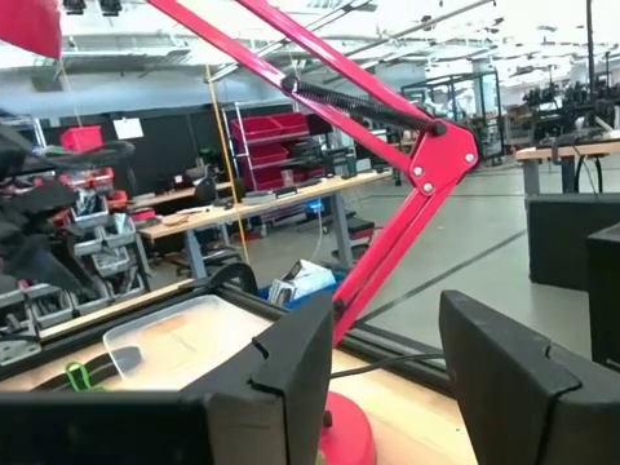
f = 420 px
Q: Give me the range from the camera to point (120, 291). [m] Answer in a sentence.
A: The scene depth at point (120, 291) is 2.22 m.
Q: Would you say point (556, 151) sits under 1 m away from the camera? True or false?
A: False
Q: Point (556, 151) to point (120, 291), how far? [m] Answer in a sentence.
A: distance from point (556, 151) to point (120, 291) is roughly 2.41 m
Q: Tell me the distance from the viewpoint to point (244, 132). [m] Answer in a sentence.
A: In this image, the depth of point (244, 132) is roughly 4.63 m.
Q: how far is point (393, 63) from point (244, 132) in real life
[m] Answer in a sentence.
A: The vector from point (244, 132) to point (393, 63) has a length of 2.05 m.
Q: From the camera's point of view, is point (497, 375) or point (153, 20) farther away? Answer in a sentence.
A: Of point (153, 20) and point (497, 375), the more distant from the viewpoint is point (153, 20).
